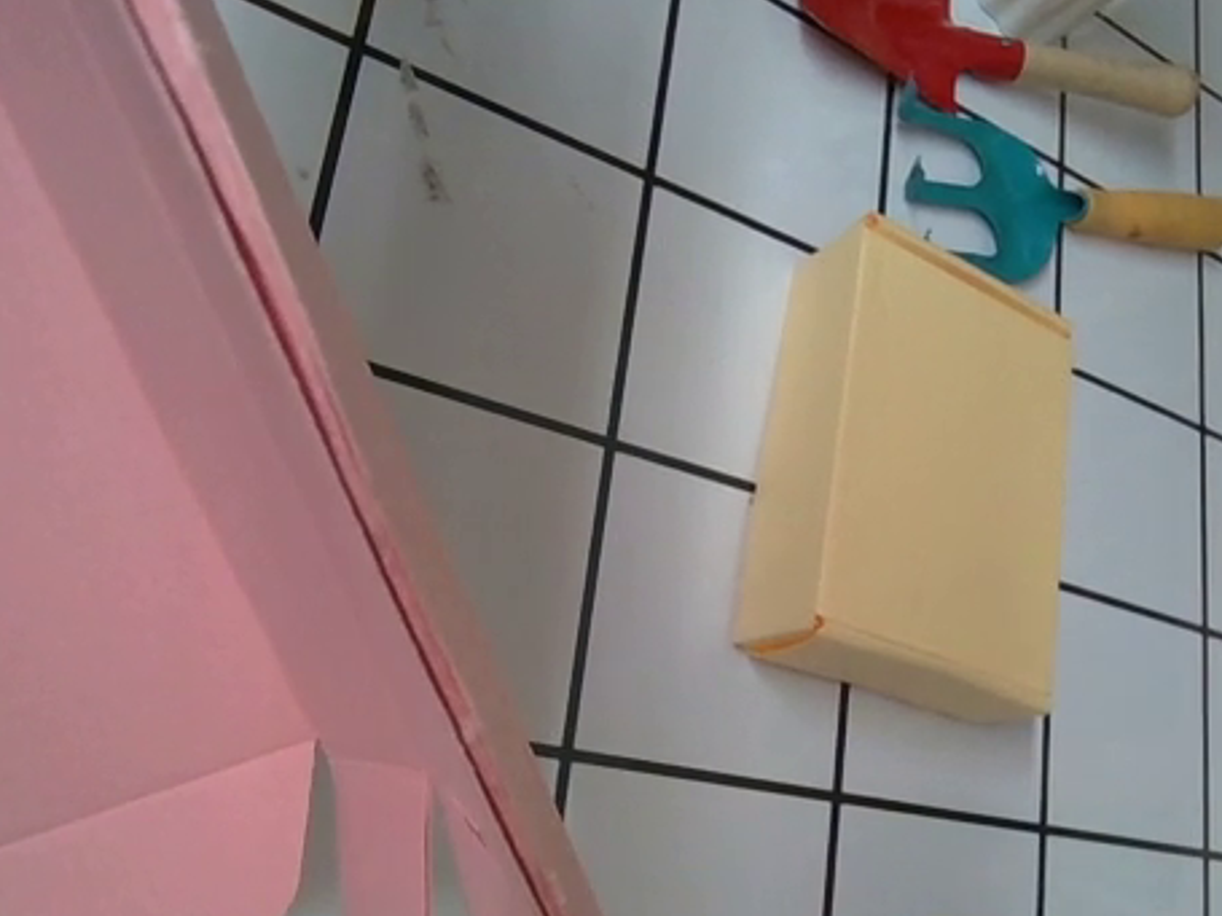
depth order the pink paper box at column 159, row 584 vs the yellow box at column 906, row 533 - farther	yellow box
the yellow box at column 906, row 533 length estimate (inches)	6
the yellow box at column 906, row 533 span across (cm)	11
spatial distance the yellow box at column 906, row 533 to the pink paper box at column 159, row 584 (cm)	21
